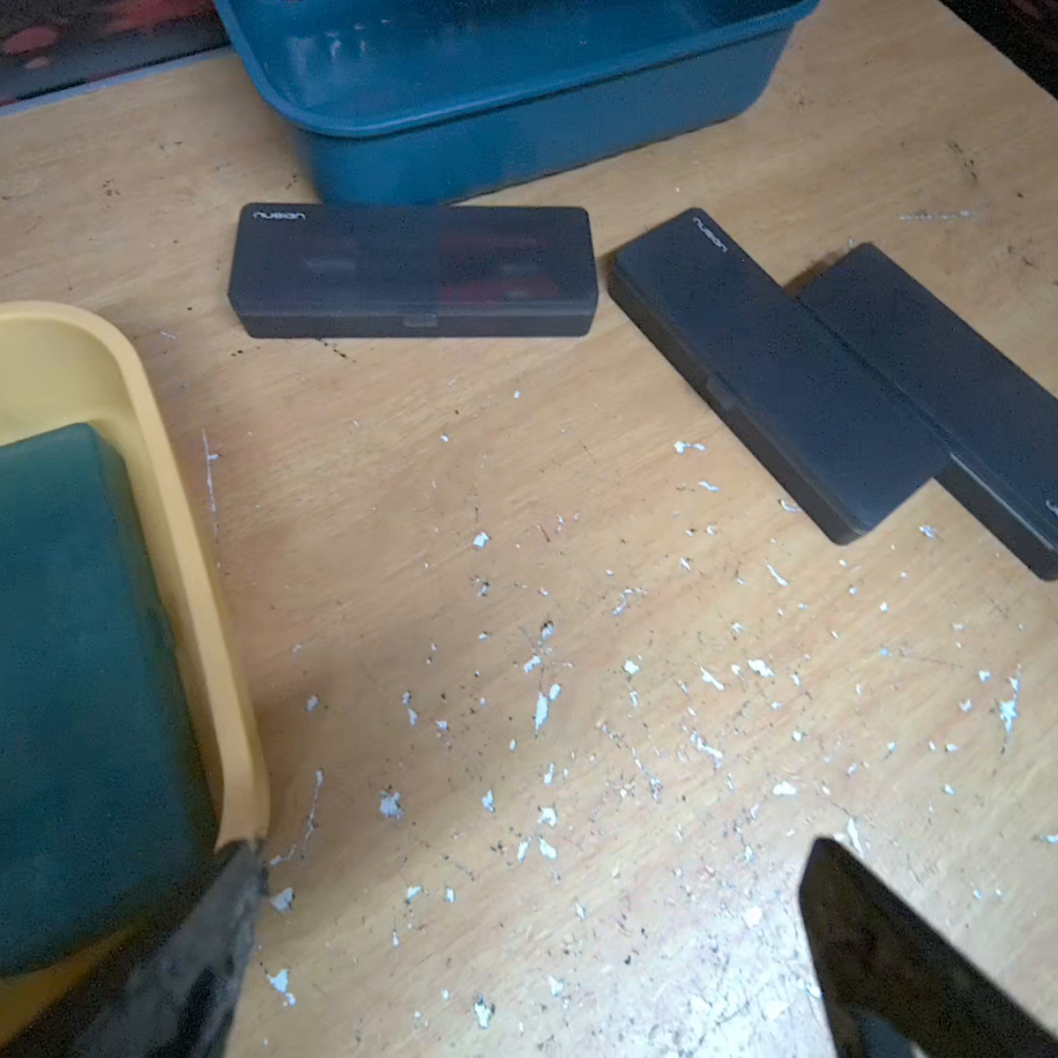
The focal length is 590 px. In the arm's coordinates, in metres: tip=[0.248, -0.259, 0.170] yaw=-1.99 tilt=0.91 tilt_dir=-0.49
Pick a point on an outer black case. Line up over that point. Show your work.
Outer black case: pixel (977, 402)
Where the gripper would land: (481, 846)
Gap right in the picture: about 0.256 m
Gap up in the picture: about 0.195 m
Picture right, in the arm's axes = (cos(yaw), sin(yaw)) = (cos(-1.99), sin(-1.99)) = (-0.407, -0.913)
Picture up, in the arm's axes = (-sin(yaw), cos(yaw)) = (0.913, -0.407)
Move = gap right * picture right + gap up * picture up = 0.256 * (-0.407, -0.913) + 0.195 * (0.913, -0.407) = (0.074, -0.313) m
Goal = tip + move = (0.248, -0.259) + (0.074, -0.313) = (0.322, -0.572) m
Length of the move = sqrt(0.074^2 + (-0.313)^2) = 0.322 m
Lined up to begin with (within 0.02 m)? 0.322 >= 0.02, so no
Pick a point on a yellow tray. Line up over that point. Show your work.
Yellow tray: pixel (33, 366)
Where the gripper would land: (481, 846)
Gap right in the picture: about -0.197 m
Gap up in the picture: about 0.176 m
Picture right, in the arm's axes = (cos(yaw), sin(yaw)) = (cos(-1.99), sin(-1.99)) = (-0.407, -0.913)
Picture up, in the arm's axes = (-sin(yaw), cos(yaw)) = (0.913, -0.407)
Move = gap right * picture right + gap up * picture up = -0.197 * (-0.407, -0.913) + 0.176 * (0.913, -0.407) = (0.241, 0.108) m
Goal = tip + move = (0.248, -0.259) + (0.241, 0.108) = (0.489, -0.151) m
Length of the move = sqrt(0.241^2 + 0.108^2) = 0.264 m
Lined up to begin with (within 0.02 m)? 0.264 >= 0.02, so no
